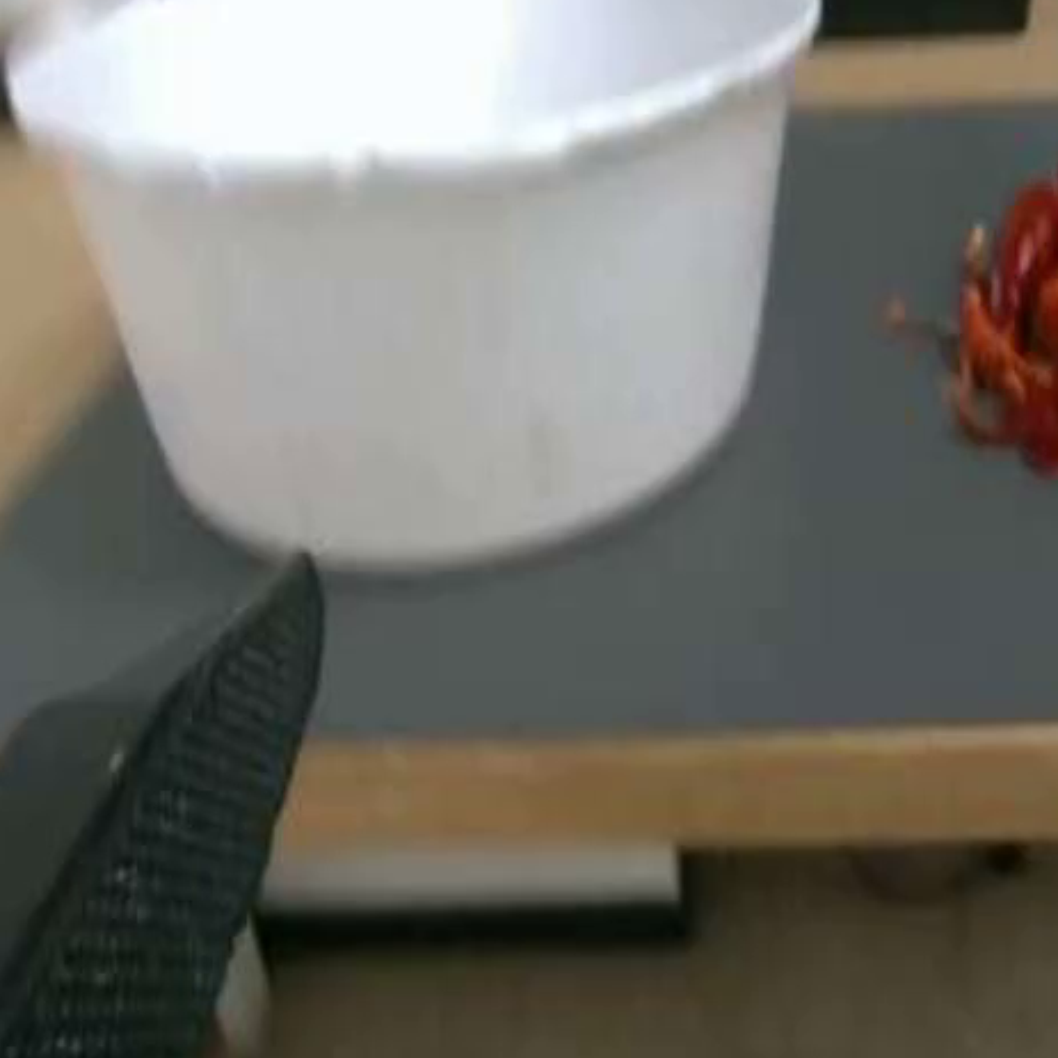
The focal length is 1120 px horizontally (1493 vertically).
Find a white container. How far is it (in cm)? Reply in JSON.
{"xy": [430, 195], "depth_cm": 22.9}
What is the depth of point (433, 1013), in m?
1.05
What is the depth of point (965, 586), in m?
0.29
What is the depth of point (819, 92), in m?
0.64
